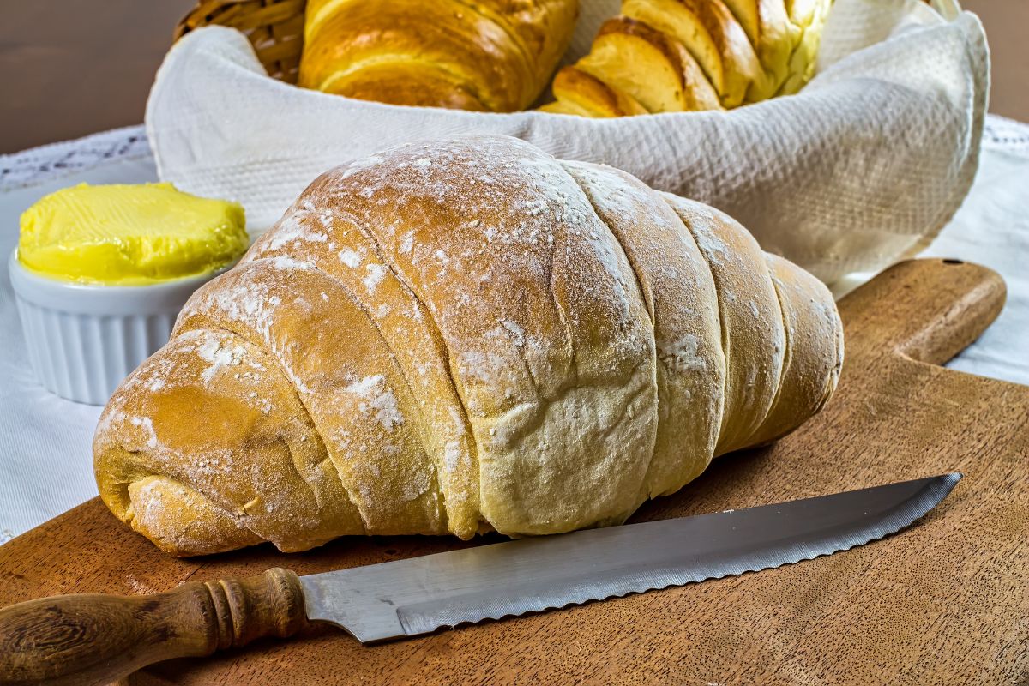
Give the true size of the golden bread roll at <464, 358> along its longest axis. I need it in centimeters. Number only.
19.9
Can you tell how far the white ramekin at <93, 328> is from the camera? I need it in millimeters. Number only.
516
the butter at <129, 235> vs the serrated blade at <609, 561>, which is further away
butter
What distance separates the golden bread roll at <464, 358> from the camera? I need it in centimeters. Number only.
40.5
